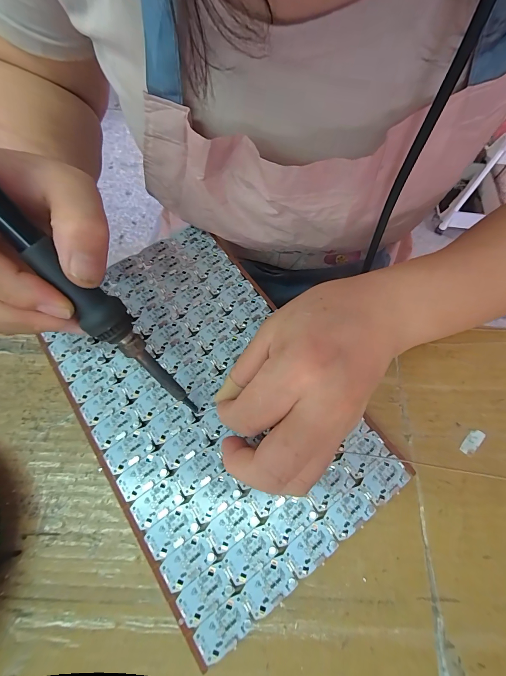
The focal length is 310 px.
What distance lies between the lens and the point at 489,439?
0.203 meters

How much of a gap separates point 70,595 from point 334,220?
0.267m

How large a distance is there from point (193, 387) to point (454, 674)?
211 millimetres

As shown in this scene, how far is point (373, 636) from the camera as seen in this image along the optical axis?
165mm

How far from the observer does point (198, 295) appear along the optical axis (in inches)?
9.53

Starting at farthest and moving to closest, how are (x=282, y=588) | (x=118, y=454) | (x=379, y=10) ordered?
(x=118, y=454) → (x=282, y=588) → (x=379, y=10)

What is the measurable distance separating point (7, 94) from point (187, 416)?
298mm

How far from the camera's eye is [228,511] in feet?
0.602

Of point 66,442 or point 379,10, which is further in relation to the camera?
point 66,442

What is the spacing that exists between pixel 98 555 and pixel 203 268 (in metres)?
0.203

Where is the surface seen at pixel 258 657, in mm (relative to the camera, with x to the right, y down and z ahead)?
(3, 168, 162)

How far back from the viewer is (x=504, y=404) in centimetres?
21.2

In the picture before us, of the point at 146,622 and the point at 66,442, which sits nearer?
the point at 146,622

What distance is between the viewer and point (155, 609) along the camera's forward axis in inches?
6.68

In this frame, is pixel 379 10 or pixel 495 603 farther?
pixel 495 603

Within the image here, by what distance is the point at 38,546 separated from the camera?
0.593 feet

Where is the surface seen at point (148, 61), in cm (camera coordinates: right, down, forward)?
(-5.8, -15.4, 17.2)

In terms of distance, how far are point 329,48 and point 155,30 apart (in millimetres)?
91

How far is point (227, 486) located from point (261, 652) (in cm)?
8.2

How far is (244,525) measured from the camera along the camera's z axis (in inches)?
7.10

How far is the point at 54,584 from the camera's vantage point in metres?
0.174

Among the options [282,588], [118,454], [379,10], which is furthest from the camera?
[118,454]

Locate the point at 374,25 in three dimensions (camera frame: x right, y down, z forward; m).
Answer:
(0.058, -0.149, 0.145)
